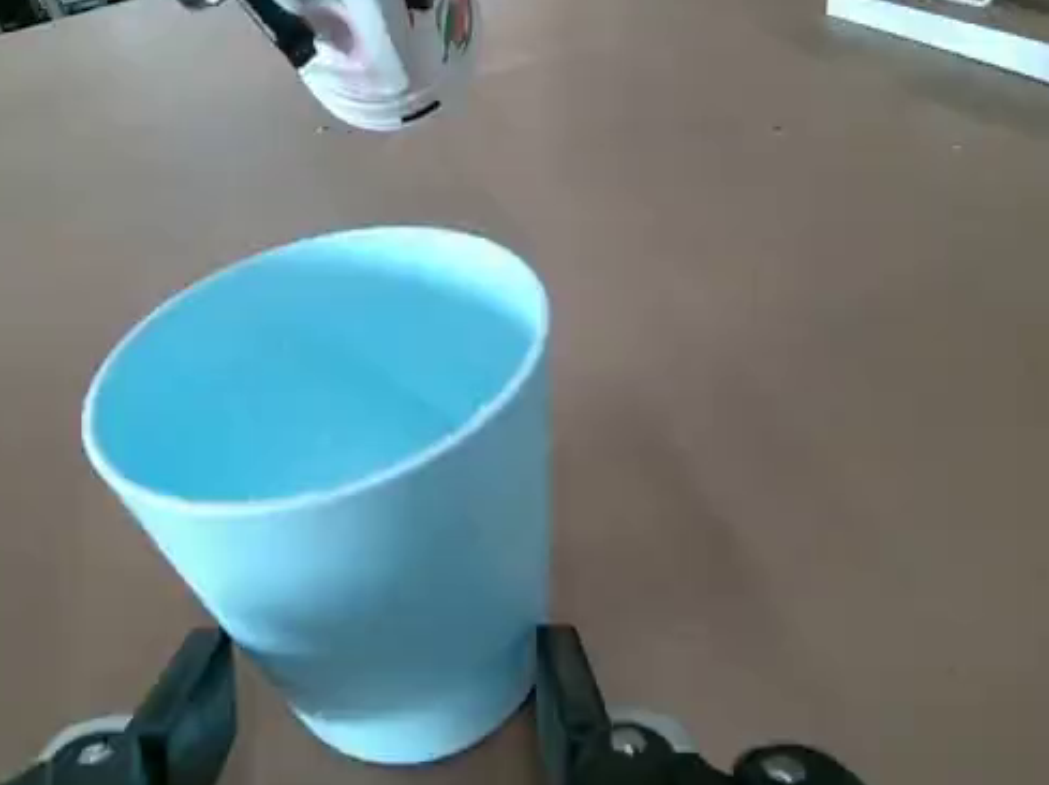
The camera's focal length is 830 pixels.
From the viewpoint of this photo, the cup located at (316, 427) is 17 cm away.
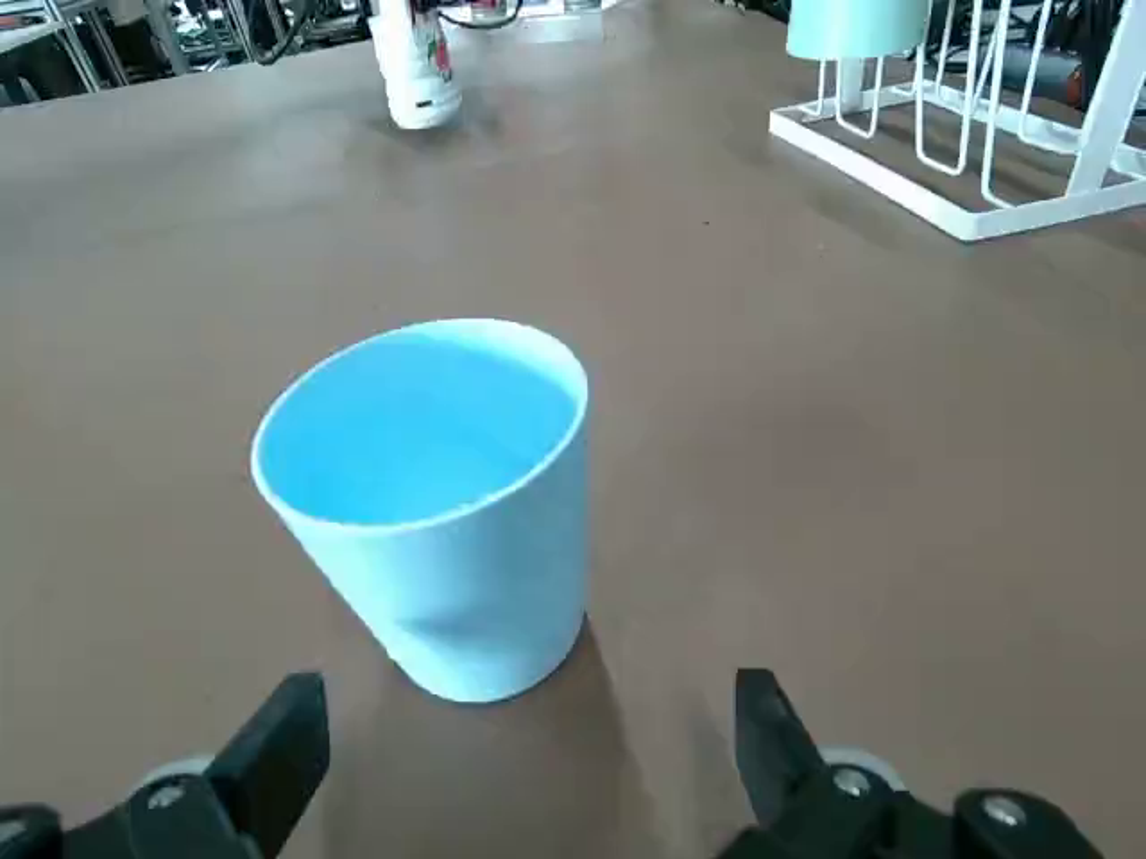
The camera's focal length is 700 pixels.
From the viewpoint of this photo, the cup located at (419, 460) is 20 cm away.
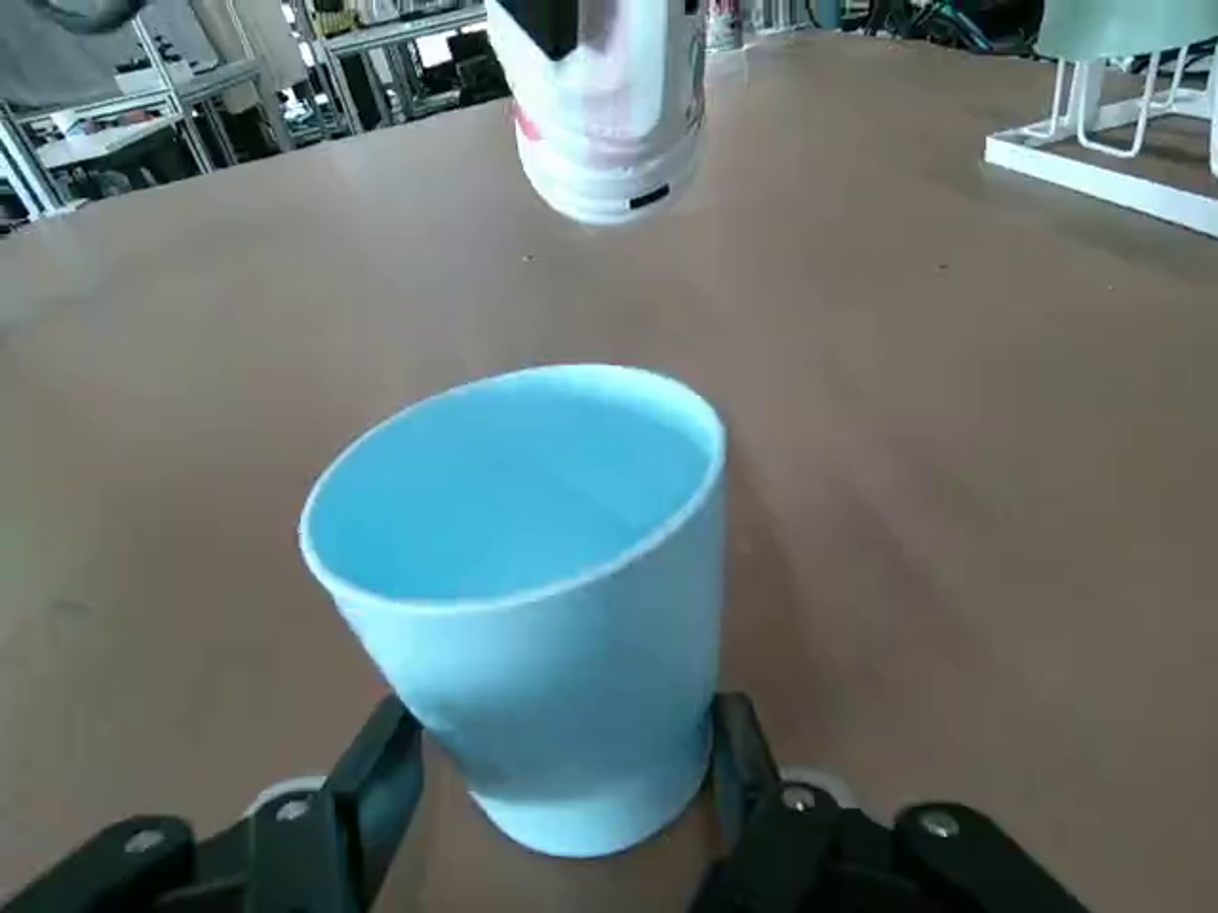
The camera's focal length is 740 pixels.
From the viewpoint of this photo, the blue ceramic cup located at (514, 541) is 18 cm away.
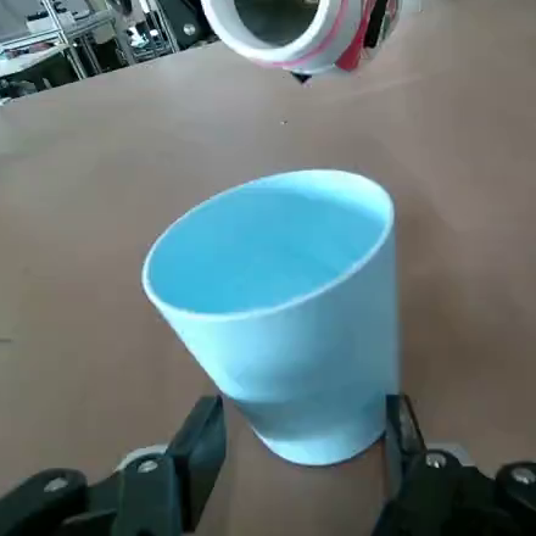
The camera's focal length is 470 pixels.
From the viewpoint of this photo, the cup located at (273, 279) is 18 cm away.
